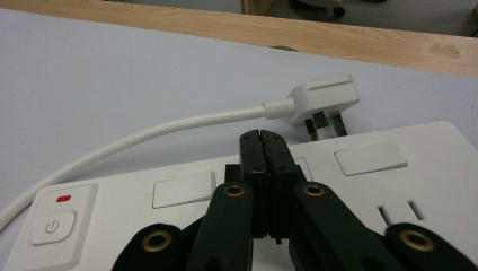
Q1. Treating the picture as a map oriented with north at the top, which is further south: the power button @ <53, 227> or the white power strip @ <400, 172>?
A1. the power button

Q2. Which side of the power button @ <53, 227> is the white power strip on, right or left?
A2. right

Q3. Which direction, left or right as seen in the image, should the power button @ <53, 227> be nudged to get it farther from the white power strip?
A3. left

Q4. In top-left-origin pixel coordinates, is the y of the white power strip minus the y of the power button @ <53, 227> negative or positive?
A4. negative

